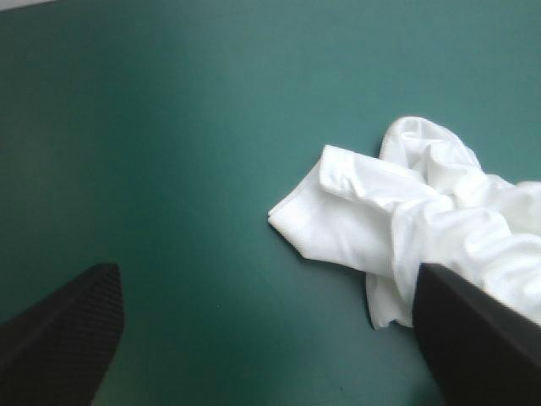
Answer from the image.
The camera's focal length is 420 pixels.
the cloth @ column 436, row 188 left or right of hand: Right
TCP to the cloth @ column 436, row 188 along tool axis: 20 cm
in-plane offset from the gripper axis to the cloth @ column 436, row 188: 13 cm to the right / 5 cm down
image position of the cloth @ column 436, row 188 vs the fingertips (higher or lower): Higher
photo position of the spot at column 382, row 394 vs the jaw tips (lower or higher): Lower
